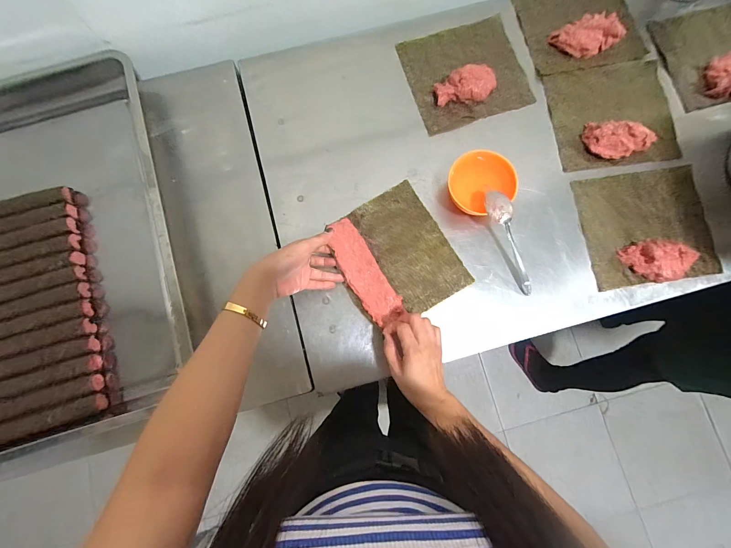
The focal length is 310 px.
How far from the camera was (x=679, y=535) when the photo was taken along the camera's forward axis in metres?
1.144

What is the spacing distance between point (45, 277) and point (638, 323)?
158.5cm

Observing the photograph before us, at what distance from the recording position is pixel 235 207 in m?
0.523

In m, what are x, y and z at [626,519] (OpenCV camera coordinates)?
(0.961, 0.907, 1.140)

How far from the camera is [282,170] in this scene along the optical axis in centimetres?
53.0

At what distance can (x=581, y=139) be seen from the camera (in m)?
0.530

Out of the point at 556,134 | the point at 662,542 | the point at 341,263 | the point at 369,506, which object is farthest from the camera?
the point at 662,542

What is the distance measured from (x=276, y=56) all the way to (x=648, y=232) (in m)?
0.709

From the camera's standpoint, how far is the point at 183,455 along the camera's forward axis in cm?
25.4

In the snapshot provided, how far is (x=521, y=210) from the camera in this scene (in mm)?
527

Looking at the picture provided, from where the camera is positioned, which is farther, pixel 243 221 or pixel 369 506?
pixel 243 221

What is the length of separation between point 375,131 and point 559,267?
1.263 ft

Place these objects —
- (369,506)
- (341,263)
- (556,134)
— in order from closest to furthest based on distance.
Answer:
1. (369,506)
2. (341,263)
3. (556,134)

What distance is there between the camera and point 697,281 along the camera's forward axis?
493 millimetres

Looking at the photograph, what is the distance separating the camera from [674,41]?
1.864ft

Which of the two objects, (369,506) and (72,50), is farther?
(72,50)

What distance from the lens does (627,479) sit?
3.838 feet

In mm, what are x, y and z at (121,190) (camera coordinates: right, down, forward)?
(-429, -148, 544)

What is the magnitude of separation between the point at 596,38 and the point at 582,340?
1076 millimetres

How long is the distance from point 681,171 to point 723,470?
139.5 cm

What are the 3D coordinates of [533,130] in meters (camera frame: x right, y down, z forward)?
(0.291, -0.248, 0.535)

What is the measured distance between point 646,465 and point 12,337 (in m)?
1.869

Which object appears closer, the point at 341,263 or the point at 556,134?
the point at 341,263
